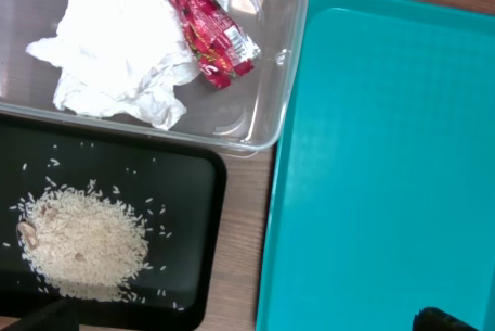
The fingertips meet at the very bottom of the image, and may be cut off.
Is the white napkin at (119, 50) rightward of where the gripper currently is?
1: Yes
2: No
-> 2: No
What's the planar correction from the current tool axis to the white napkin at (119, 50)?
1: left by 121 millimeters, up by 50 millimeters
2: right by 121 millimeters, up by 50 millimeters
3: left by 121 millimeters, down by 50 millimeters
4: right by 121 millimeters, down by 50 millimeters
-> 1: left by 121 millimeters, up by 50 millimeters
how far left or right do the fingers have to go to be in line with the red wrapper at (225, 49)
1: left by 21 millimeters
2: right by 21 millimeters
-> 1: left by 21 millimeters
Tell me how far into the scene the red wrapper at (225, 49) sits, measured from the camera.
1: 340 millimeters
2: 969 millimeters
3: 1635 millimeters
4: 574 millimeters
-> 1: 340 millimeters
